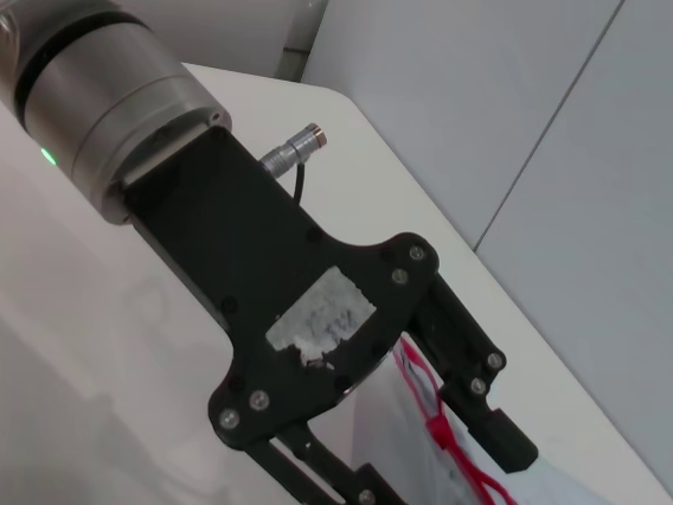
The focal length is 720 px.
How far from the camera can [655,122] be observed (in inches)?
17.91

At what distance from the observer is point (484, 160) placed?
0.591 meters

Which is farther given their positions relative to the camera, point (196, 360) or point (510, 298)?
point (510, 298)

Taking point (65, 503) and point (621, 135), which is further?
point (621, 135)

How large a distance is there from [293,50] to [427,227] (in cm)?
38.5

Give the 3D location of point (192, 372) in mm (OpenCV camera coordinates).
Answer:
(-76, 64, 383)

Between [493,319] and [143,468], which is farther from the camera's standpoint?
[493,319]

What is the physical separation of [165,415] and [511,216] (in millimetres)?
325

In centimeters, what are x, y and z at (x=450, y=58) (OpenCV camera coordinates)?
(10.0, -16.9, 62.6)

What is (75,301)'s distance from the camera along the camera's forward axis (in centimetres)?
39.3

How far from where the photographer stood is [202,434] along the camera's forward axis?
0.354 metres

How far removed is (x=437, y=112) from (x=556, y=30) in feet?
0.480

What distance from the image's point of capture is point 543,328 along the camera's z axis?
542mm

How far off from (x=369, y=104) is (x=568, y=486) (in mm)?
452

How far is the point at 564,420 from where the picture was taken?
1.528ft

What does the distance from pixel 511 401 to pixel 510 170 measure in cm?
19.2

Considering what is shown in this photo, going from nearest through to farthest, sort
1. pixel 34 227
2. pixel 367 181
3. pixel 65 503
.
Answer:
pixel 65 503 < pixel 34 227 < pixel 367 181

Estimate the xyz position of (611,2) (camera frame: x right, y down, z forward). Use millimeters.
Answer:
(182, -165, 477)

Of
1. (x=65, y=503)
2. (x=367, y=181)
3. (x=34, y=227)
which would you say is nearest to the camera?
(x=65, y=503)

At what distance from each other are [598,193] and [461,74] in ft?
0.592

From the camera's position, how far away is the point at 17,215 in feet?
1.416

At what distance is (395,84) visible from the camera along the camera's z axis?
70.5cm

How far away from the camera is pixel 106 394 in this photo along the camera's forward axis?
0.353 metres
